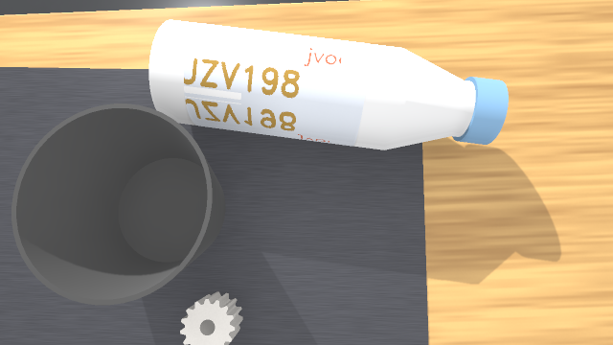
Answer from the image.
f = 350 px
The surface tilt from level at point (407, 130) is 58 deg.
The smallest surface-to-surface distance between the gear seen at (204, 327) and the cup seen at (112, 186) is 1.6 cm.
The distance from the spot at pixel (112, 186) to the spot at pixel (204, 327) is 8.1 cm.
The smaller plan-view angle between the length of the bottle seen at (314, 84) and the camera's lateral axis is 8 deg.
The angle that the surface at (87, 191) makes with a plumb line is 9 deg.
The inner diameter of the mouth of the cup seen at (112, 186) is 6.9 cm.
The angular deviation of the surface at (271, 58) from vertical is 86 deg.
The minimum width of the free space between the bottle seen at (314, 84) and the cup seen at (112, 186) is 0.9 cm.
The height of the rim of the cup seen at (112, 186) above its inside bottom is 5.3 cm.
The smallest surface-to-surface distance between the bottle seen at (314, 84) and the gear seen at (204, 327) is 7.8 cm.
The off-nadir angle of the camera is 9 deg.
